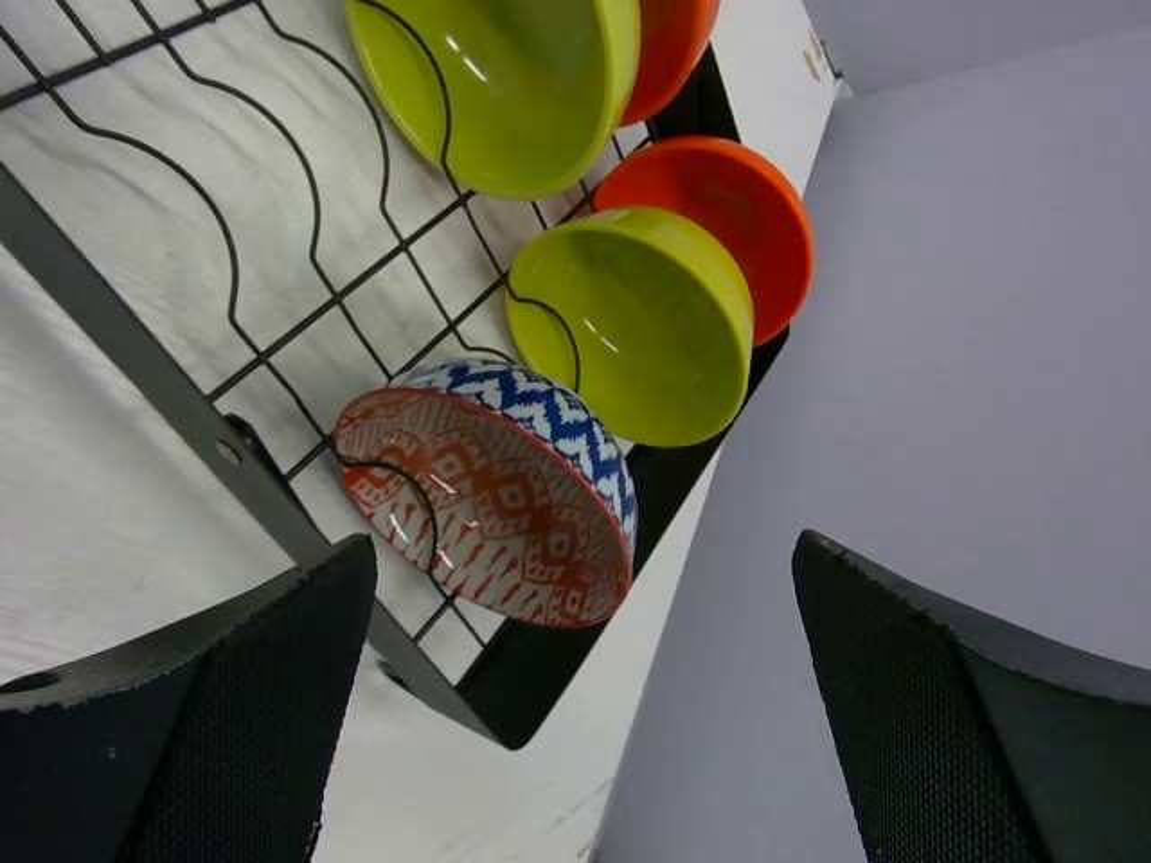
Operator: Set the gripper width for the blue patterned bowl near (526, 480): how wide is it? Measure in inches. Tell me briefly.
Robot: 4.2 inches
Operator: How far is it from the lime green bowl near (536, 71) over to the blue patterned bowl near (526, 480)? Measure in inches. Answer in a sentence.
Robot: It's about 6.2 inches.
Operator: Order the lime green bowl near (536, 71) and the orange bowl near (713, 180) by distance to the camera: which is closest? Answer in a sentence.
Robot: Pretty sure it's the lime green bowl.
